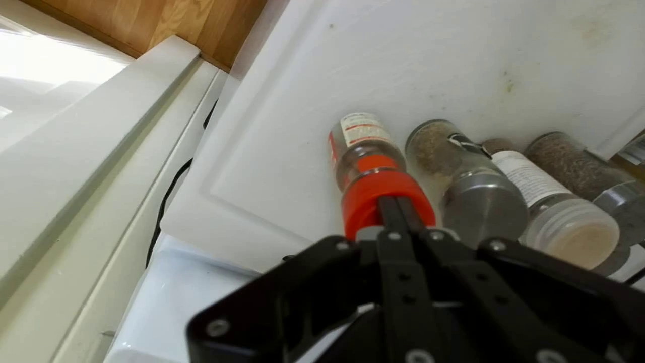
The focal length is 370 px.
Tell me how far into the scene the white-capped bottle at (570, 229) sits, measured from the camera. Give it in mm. 200 millimeters.
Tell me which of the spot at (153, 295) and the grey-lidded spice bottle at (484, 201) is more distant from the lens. The spot at (153, 295).
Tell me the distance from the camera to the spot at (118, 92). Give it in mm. 660 millimeters.
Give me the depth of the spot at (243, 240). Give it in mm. 312 millimeters.
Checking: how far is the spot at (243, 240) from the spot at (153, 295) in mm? 92 millimeters.
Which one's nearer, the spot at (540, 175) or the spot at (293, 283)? The spot at (293, 283).
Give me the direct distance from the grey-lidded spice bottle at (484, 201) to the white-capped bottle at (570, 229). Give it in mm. 52 millimeters.
